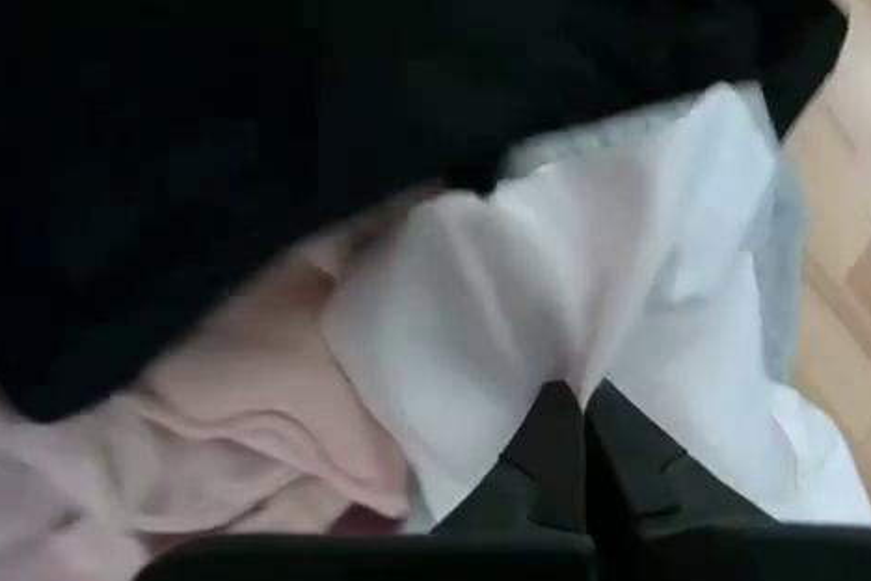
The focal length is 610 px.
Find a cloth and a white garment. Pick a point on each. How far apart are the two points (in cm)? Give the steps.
Cloth: pixel (151, 133), depth: about 7.9 cm
White garment: pixel (574, 278), depth: about 11.6 cm
Difference across the image: about 6.3 cm
Depth difference = 11.6 - 7.9 = 3.7 cm
Distance = sqrt(difference across the image^2 + depth difference^2) = sqrt(6.3^2 + 3.7^2) = 7.3 cm
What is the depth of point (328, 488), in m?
0.144
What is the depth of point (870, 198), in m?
0.261
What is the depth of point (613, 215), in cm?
12.2
